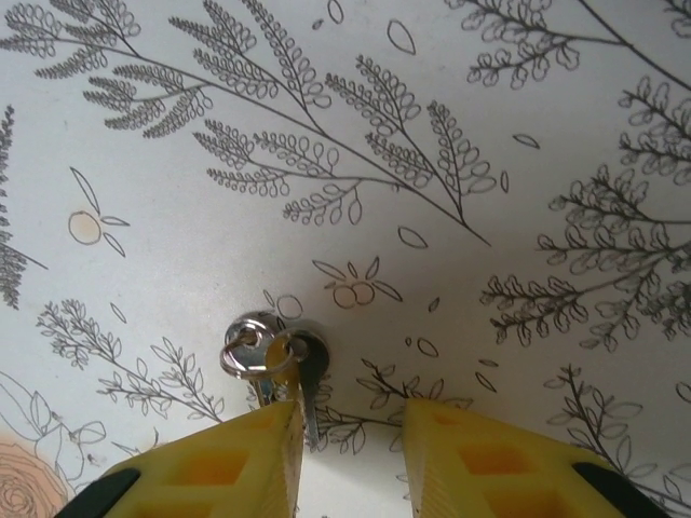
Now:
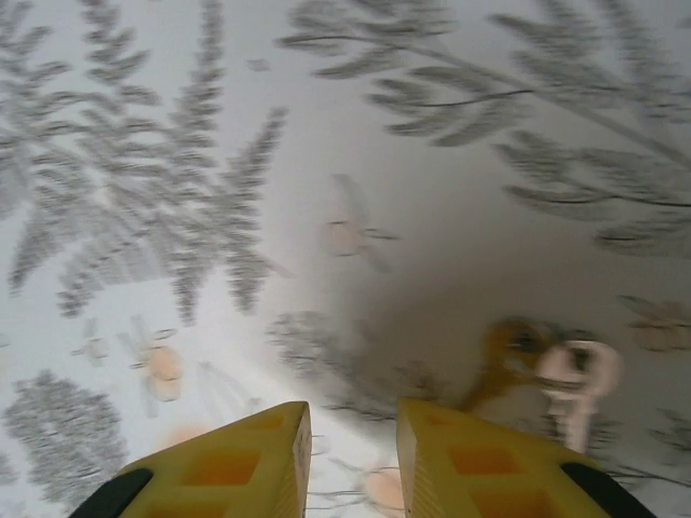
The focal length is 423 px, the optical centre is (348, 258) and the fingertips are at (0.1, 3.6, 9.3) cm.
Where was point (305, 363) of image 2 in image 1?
[74, 350]
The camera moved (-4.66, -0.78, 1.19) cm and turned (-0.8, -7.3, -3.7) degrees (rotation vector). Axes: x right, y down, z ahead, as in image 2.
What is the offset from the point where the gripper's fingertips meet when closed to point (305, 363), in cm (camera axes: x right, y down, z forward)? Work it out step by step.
In image 1: (74, 350)
Lens distortion: small
Without the rotation = (74, 350) rotated by (0.8, 7.3, 3.7) degrees = (141, 323)
Parallax in x = 141 - 305 = -164 px
Pixels from centre = 141 - 348 = -207 px
Depth = (focal length * move right - pixels from centre * move ahead) / parallax = (423 * (-4.66) - (-207) * 1.19) / (-164) = (-1971.18 - (-246.33)) / (-164) = -1724.85 / (-164) = 10.5 cm
Right of the camera = (x - centre x) * depth / focal length = (305 - 348) * 10.5 / 423 = -1.1 cm
Down from the camera = (y - centre y) * depth / focal length = (363 - 258) * 10.5 / 423 = 2.6 cm
From the fingertips = (right, down, depth) - fingertips = (-1.1, 2.6, 10.5) - (0.1, 3.6, 9.3) = (-1.2, -1.0, 1.2) cm
Would the fingertips close on that exact spot? maybe
